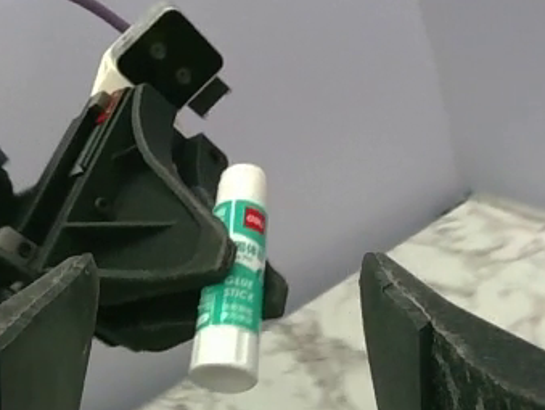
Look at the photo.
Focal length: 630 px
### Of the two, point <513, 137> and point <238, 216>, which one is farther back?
point <513, 137>

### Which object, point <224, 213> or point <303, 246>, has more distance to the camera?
point <303, 246>

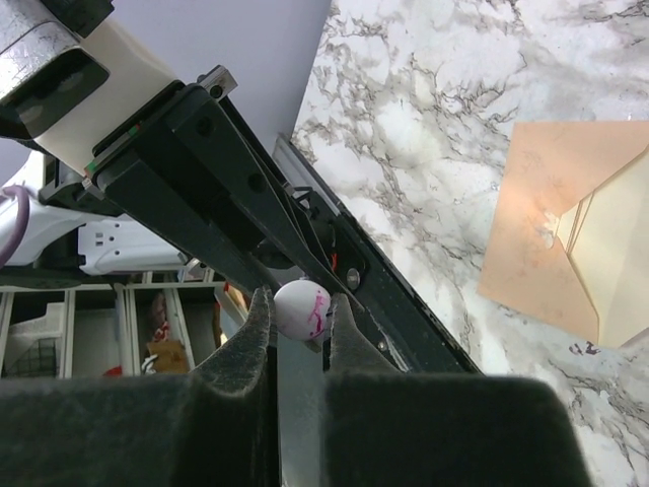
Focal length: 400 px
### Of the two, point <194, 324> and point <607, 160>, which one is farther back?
point <194, 324>

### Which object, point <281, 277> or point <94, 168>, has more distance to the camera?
point <281, 277>

